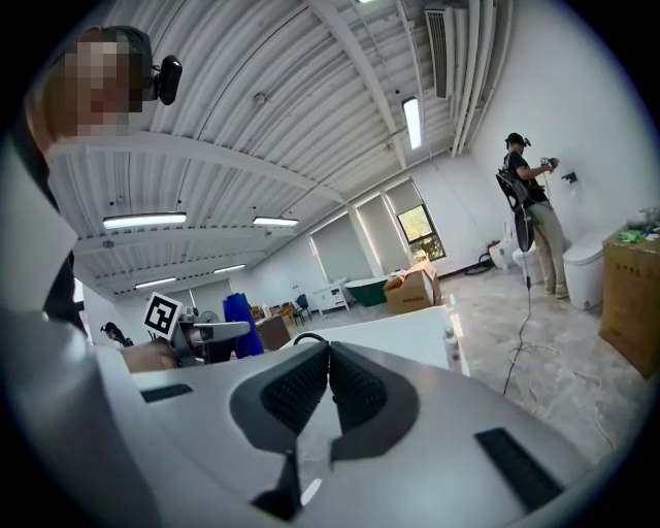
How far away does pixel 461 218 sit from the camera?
293.7 cm

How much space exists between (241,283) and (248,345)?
20.980 feet

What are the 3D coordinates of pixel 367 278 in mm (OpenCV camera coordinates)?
(973, 396, 4320)

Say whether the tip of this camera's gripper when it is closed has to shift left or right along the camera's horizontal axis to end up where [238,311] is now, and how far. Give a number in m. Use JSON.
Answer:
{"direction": "left", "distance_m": 0.180}

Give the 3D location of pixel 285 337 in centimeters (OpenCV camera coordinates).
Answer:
(-84.2, 127.8, 252.3)

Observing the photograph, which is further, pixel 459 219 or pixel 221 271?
pixel 221 271

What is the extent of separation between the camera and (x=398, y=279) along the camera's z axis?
248.4 cm

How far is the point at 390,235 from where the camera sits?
392.7cm

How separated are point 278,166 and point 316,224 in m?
2.691

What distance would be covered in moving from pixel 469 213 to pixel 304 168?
3.692 m

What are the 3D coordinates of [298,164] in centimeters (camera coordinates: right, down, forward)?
(-58.0, -168.5, 231.2)

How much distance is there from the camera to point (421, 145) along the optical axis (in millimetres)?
2676

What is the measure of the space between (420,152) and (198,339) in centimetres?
445.6

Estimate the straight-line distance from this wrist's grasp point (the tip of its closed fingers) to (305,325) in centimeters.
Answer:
438.7

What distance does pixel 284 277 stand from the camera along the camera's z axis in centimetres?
562.0

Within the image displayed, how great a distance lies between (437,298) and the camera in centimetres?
223.2

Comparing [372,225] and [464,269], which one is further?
[372,225]

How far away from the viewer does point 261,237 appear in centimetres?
455.3

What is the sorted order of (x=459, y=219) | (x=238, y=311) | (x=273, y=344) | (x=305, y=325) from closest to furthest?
(x=238, y=311) → (x=273, y=344) → (x=459, y=219) → (x=305, y=325)

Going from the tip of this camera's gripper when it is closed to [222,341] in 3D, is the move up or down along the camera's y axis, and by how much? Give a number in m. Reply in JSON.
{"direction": "down", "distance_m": 0.096}

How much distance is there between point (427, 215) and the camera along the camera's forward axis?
3447 mm

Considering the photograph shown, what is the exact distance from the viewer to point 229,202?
7.988 ft

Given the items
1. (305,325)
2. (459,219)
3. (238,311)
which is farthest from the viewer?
(305,325)

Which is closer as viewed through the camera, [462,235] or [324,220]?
[462,235]

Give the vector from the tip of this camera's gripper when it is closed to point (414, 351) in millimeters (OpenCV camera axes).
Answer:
(584, 563, 850)

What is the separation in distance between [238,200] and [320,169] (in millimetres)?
1639

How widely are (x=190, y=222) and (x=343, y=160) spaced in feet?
10.427
